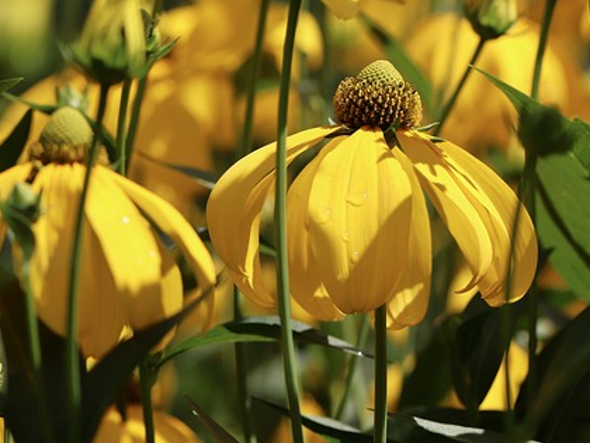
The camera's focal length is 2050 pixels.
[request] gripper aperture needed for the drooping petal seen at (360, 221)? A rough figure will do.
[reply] 2cm
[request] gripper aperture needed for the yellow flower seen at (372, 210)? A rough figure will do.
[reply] 7cm
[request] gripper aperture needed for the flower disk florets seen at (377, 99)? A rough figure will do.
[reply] 2cm
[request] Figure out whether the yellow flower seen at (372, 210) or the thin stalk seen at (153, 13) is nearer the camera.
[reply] The yellow flower
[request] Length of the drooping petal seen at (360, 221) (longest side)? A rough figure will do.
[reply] 4cm
